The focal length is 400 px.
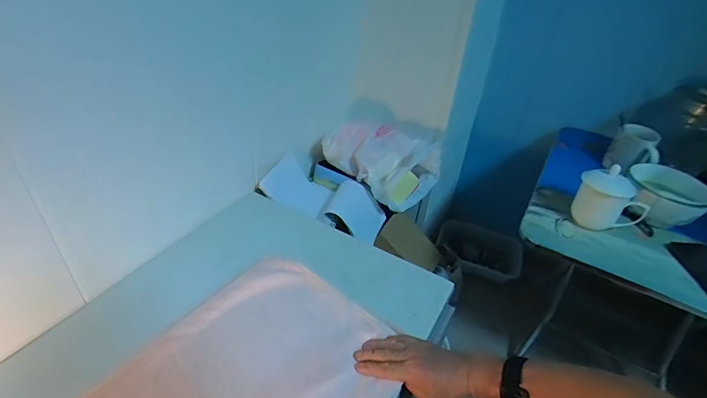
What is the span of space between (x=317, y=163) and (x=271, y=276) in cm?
44.8

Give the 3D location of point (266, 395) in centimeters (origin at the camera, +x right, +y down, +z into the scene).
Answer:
(-11.3, 25.5, 51.8)

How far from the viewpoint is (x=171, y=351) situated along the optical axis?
1.825 ft

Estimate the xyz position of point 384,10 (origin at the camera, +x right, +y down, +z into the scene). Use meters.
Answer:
(0.076, -0.465, 0.978)

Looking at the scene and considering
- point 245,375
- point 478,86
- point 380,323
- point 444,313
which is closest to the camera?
point 245,375

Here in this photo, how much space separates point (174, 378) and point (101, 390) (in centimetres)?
8.7

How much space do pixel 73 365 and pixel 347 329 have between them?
399mm

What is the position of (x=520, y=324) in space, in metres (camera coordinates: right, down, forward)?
(0.604, 0.452, 1.436)

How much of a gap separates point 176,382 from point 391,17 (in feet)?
2.928

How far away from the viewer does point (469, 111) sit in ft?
4.045

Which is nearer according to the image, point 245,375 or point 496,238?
point 245,375

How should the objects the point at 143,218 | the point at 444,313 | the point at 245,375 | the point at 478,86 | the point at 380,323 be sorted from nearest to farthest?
the point at 245,375 → the point at 380,323 → the point at 444,313 → the point at 143,218 → the point at 478,86

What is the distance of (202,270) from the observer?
0.701 meters

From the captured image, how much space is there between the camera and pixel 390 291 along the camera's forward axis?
0.719m

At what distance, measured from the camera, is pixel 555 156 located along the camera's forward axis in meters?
0.920

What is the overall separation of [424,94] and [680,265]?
65.2 cm

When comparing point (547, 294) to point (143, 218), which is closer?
point (143, 218)

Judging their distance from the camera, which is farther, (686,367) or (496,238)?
(496,238)

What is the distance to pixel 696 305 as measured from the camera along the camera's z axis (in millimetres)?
627

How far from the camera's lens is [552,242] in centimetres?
71.3

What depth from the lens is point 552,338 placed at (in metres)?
1.066

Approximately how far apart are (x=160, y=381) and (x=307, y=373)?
0.192 m

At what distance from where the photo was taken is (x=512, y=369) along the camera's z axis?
48.5 centimetres
